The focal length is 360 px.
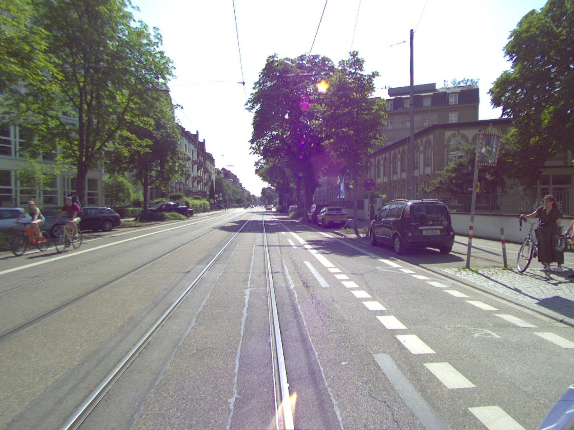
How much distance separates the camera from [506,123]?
27.9 m

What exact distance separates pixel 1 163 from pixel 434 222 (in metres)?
31.9

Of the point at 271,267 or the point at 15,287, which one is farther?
the point at 271,267

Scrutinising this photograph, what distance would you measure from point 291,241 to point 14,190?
26.5m

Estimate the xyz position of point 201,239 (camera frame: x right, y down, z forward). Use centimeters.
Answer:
(-357, 101, 1502)

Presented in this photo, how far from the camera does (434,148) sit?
100 feet

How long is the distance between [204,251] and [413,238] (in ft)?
21.0

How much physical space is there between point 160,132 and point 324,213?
700 inches

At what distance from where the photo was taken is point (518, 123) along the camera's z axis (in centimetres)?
2116

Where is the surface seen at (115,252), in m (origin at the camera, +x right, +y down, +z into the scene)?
(-5.49, 1.14, 11.55)

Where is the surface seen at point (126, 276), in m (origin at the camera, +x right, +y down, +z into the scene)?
(-3.32, 1.22, 7.45)

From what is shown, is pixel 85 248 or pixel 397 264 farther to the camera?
pixel 85 248

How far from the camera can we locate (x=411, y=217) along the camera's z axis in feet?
34.0

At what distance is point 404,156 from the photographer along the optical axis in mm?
37832

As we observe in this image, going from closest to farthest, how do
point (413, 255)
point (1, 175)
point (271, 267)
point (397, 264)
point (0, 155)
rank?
point (271, 267) → point (397, 264) → point (413, 255) → point (0, 155) → point (1, 175)

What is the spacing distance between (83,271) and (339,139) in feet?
43.0

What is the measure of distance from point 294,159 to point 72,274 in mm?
32859

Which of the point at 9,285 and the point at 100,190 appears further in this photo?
the point at 100,190

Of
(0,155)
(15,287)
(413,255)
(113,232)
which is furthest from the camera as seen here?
(0,155)

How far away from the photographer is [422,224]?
33.9 feet

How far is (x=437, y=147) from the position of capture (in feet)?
98.7

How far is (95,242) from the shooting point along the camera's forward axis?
49.5ft

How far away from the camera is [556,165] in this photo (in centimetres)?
2481
